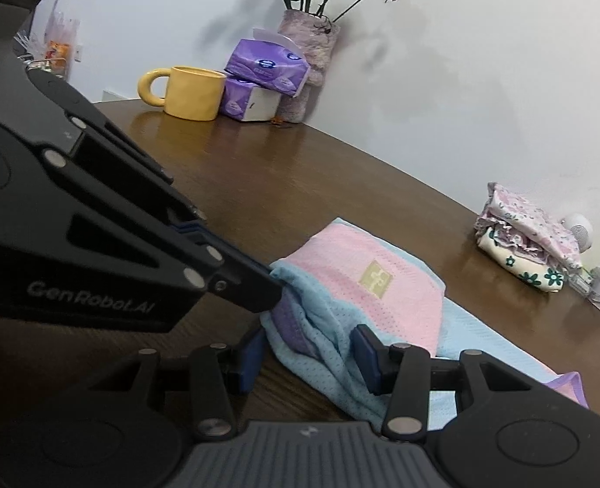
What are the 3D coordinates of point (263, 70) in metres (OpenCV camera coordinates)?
(-0.064, -0.296, 0.501)

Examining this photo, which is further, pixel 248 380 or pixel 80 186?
pixel 248 380

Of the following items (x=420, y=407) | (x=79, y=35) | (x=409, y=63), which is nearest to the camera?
(x=420, y=407)

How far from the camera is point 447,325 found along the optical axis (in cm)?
23.3

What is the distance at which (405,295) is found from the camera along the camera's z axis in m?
0.216

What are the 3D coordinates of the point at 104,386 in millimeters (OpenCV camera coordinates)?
(-50, 36, 67)

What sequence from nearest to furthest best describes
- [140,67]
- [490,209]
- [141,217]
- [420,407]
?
[420,407]
[141,217]
[490,209]
[140,67]

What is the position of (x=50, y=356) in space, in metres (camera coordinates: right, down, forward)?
(-0.121, 0.053, 0.117)

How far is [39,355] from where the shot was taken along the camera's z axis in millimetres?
114

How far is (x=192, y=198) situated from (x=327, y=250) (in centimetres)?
13.3

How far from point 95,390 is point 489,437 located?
0.087 meters

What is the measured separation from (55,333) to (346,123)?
0.697m

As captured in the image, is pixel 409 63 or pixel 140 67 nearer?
pixel 409 63

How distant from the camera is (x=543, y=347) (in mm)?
263

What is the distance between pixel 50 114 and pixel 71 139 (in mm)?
17

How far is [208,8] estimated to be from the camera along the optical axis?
2.492ft

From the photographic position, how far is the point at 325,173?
1.494 ft

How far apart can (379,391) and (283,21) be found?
0.698 m

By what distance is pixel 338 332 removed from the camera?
0.153 meters

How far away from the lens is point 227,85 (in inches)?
20.47

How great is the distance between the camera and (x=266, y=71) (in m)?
0.502

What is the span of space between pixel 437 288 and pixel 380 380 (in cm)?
16.2

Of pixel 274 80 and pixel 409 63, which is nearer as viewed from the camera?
pixel 274 80
